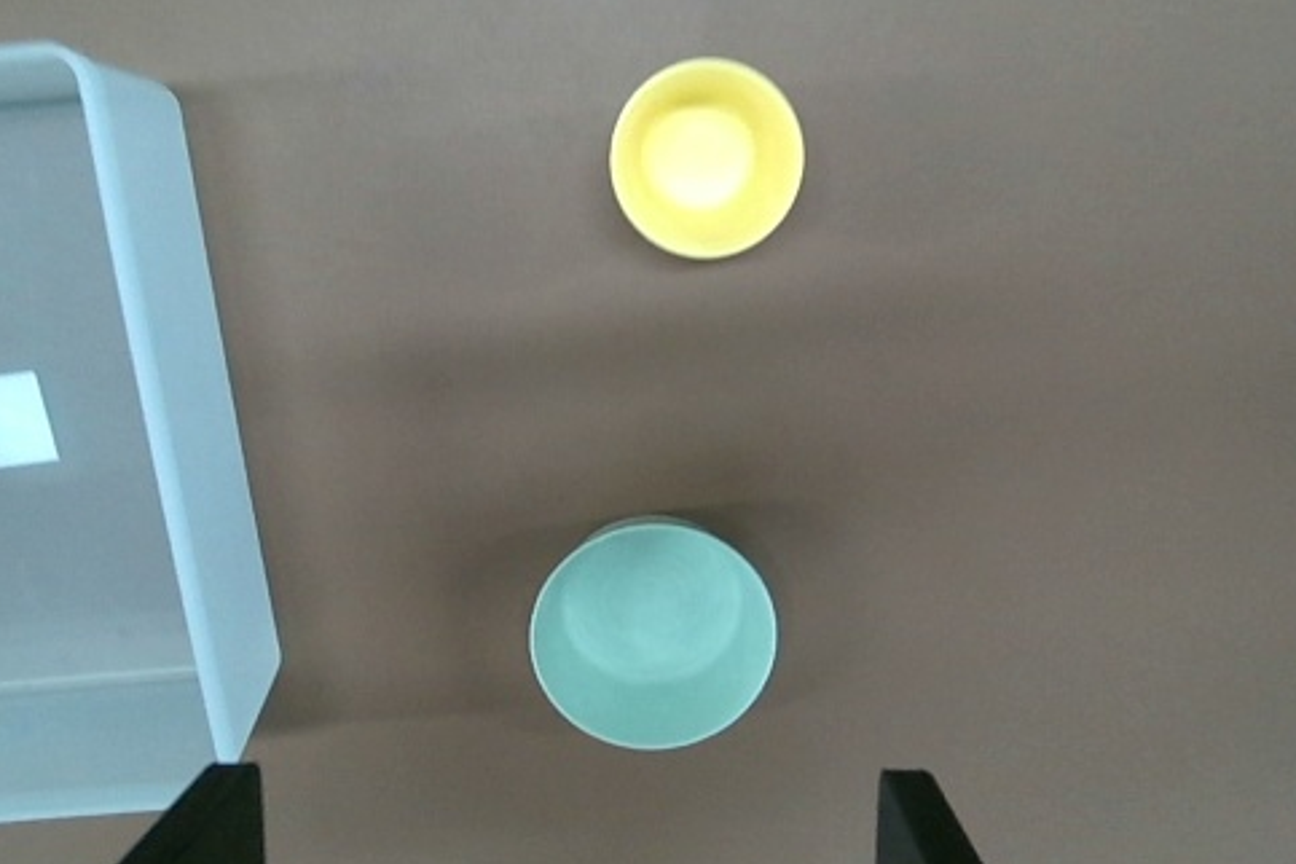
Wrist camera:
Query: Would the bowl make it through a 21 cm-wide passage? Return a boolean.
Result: true
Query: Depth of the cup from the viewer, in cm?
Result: About 47.6 cm from the camera.
